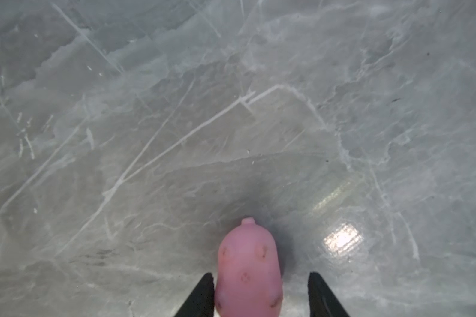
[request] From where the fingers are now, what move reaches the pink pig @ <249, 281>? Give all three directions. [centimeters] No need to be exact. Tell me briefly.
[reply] Head 1cm to the left, 1cm up and 1cm back.
